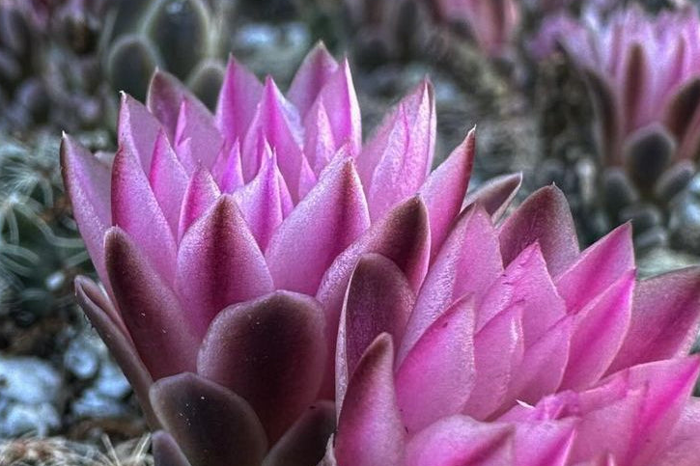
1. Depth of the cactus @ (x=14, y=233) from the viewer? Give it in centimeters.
18.8 cm.
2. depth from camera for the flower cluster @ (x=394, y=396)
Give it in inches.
4.1 in.
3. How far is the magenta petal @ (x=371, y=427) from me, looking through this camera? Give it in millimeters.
104 mm.
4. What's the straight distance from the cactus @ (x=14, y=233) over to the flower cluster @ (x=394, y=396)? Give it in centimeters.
9.6 cm.
